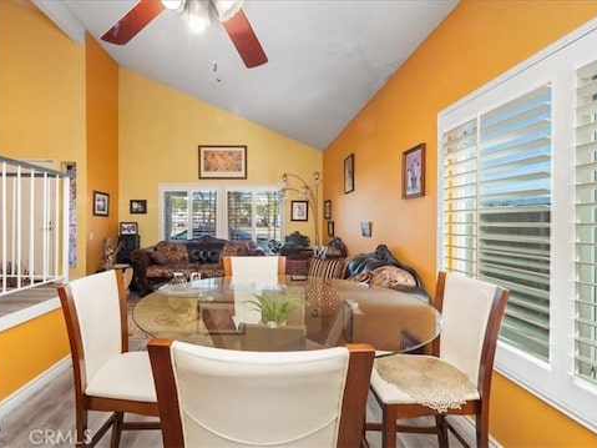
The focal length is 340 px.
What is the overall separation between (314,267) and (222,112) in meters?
3.97

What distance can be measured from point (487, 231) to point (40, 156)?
18.4 feet

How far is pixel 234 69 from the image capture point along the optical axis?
14.3 feet

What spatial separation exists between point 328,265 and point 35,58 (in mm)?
5065

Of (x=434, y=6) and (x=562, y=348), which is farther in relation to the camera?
(x=434, y=6)

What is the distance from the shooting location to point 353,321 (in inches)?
71.6

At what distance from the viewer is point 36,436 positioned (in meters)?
1.77

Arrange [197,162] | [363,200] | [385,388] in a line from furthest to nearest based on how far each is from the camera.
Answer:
[197,162], [363,200], [385,388]

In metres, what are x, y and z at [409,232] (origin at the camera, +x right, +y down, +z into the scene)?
(0.91, 0.07, 2.97)

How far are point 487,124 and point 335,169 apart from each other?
12.8ft

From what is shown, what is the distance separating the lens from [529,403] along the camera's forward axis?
1.67m

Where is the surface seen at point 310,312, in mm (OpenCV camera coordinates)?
(63, 509, 1981)

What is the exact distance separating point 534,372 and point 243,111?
5.60 metres

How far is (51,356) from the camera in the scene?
2.43 metres

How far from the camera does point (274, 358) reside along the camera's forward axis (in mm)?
703

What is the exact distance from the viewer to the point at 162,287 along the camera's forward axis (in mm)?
2465

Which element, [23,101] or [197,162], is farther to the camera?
[197,162]

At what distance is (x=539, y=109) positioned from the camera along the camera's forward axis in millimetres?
1630

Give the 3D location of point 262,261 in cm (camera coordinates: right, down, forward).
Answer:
(-31, 31, 284)

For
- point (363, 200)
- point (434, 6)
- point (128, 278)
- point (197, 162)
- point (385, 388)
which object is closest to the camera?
point (385, 388)

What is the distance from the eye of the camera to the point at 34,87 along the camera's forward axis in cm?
464

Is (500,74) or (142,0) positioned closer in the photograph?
(500,74)

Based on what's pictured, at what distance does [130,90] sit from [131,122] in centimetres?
61
